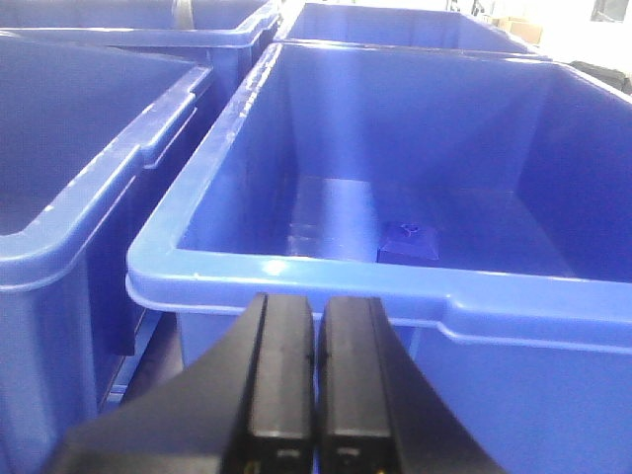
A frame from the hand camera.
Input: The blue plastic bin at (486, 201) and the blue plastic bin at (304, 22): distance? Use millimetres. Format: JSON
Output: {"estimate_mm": 585}
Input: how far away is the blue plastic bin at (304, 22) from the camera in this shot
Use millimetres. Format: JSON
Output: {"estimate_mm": 1002}
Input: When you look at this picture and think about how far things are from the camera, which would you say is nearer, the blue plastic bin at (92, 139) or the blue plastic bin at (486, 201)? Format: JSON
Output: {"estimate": "blue plastic bin at (92, 139)"}
